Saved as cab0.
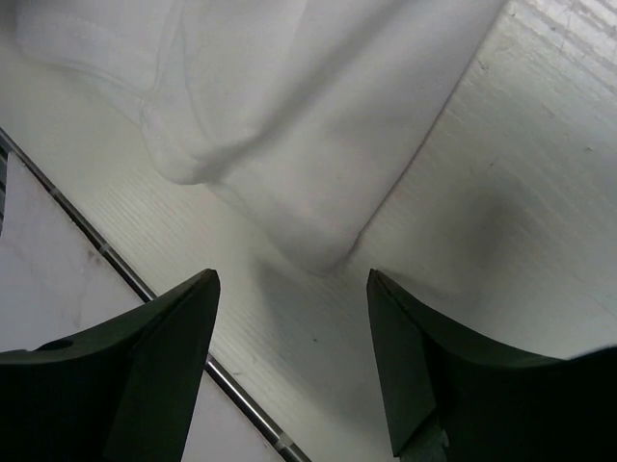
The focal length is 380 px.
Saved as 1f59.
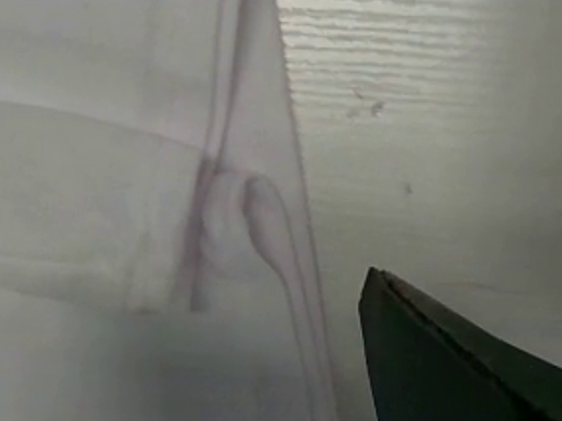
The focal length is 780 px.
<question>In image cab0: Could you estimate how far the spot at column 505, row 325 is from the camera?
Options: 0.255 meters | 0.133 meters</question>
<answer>0.133 meters</answer>
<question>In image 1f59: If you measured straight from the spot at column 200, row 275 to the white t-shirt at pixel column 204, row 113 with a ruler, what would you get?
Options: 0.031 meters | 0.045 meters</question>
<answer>0.045 meters</answer>
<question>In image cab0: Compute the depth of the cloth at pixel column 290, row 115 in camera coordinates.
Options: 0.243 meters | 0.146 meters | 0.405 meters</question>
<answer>0.146 meters</answer>
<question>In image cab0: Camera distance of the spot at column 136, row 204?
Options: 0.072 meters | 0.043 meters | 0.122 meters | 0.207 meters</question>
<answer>0.207 meters</answer>
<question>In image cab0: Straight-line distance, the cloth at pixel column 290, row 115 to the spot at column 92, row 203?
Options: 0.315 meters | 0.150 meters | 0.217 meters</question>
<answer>0.150 meters</answer>
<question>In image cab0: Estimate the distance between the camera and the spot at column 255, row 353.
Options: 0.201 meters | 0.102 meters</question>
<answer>0.201 meters</answer>
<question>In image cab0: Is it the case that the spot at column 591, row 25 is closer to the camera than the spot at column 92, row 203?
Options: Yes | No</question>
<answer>Yes</answer>
